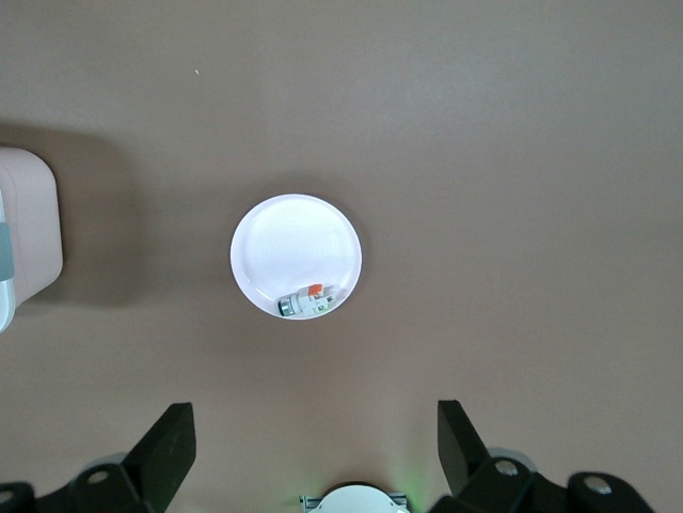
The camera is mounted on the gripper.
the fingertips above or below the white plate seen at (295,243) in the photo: Below.
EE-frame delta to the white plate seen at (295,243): 5.4 centimeters to the left / 3.2 centimeters up / 43.1 centimeters forward.
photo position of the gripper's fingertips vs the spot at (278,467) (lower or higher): Higher.
